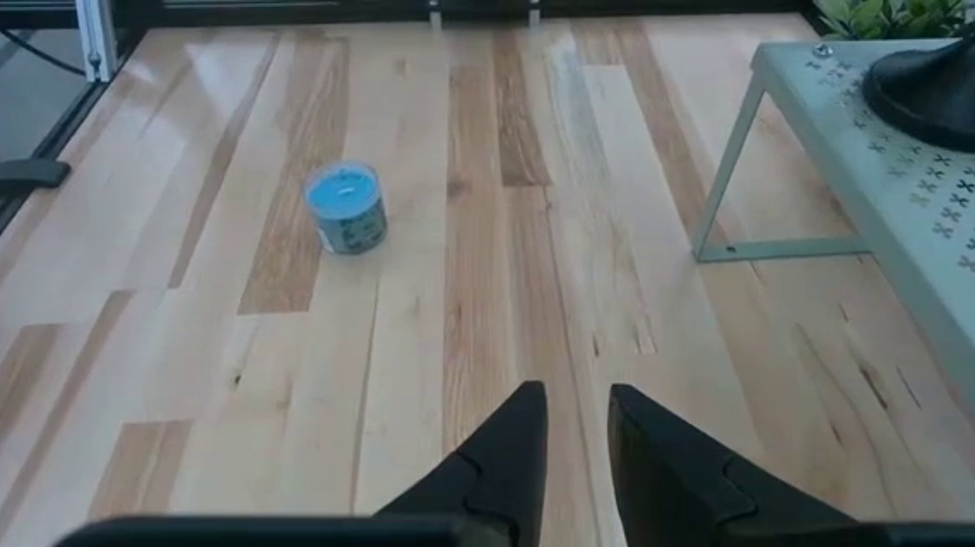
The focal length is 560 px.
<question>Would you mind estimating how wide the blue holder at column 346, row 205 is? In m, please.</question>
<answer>0.05 meters</answer>
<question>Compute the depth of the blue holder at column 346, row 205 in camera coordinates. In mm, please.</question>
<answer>366 millimeters</answer>
